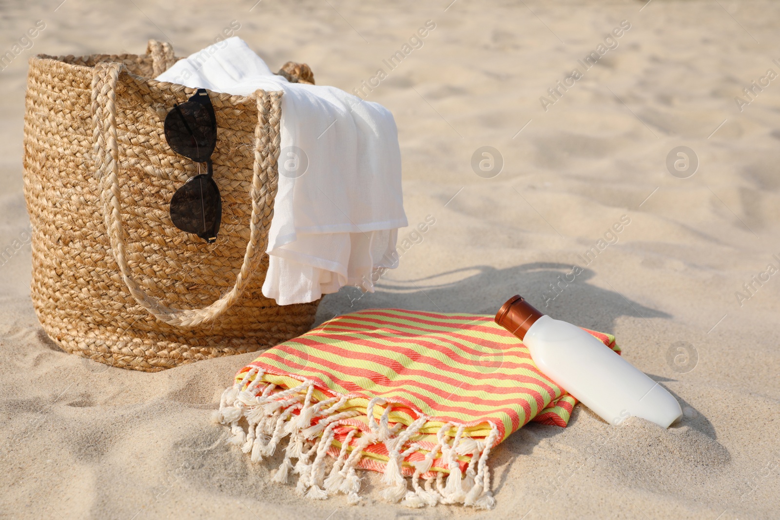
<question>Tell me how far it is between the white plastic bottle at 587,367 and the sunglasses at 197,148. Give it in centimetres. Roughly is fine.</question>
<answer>42 cm</answer>
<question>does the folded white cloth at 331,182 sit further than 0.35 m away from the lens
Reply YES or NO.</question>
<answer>YES</answer>
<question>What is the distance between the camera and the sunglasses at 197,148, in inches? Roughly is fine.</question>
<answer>32 in</answer>
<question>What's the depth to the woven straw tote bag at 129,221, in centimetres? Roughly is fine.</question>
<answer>84 cm</answer>
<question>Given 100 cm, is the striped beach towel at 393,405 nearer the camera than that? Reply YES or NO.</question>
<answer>YES</answer>
